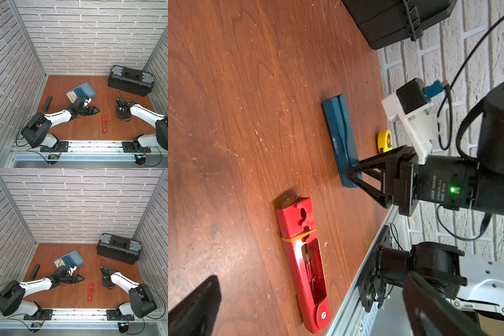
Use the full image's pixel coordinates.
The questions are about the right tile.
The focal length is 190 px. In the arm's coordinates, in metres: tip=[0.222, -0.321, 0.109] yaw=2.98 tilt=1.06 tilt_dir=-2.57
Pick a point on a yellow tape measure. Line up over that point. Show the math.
Yellow tape measure: pixel (384, 140)
Where the gripper would land: (218, 250)
Gap right in the picture ≈ 0.383 m
Gap up in the picture ≈ 0.181 m
Picture right, in the arm's axes = (cos(yaw), sin(yaw)) = (cos(2.98), sin(2.98)) = (-0.987, 0.161)
Picture up, in the arm's axes = (-sin(yaw), cos(yaw)) = (-0.161, -0.987)
Move = gap right × picture right + gap up × picture up = 0.383 × (-0.987, 0.161) + 0.181 × (-0.161, -0.987) = (-0.407, -0.117) m
New position = tip + move = (0.222, -0.321) + (-0.407, -0.117) = (-0.185, -0.438) m
Length of the move = √((-0.407)² + (-0.117)²) = 0.423 m
Already lined up (within 0.02 m)? 0.423 ≥ 0.02, so no
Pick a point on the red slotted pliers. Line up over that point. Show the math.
Red slotted pliers: pixel (302, 262)
Where the gripper would land: (218, 250)
Gap right in the picture ≈ 0.085 m
Gap up in the picture ≈ -0.024 m
Picture right, in the arm's axes = (cos(yaw), sin(yaw)) = (cos(2.98), sin(2.98)) = (-0.987, 0.161)
Picture up, in the arm's axes = (-sin(yaw), cos(yaw)) = (-0.161, -0.987)
Move = gap right × picture right + gap up × picture up = 0.085 × (-0.987, 0.161) + (-0.024) × (-0.161, -0.987) = (-0.080, 0.037) m
New position = tip + move = (0.222, -0.321) + (-0.080, 0.037) = (0.142, -0.284) m
Length of the move = √((-0.080)² + 0.037²) = 0.088 m
Already lined up (within 0.02 m)? 0.088 ≥ 0.02, so no
